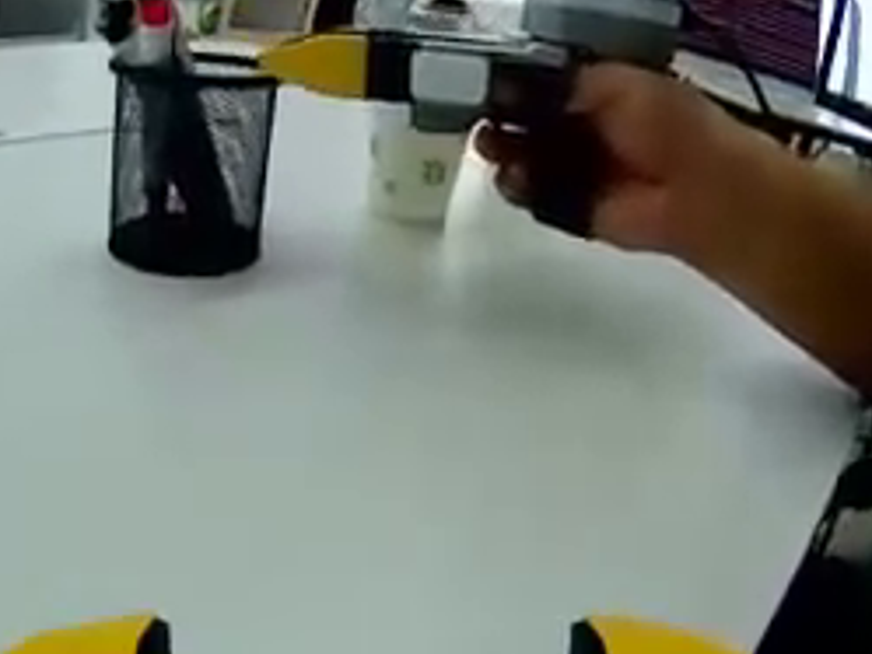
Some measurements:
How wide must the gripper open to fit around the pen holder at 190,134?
About 7.6 cm.
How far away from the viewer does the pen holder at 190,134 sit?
About 33.0 cm.
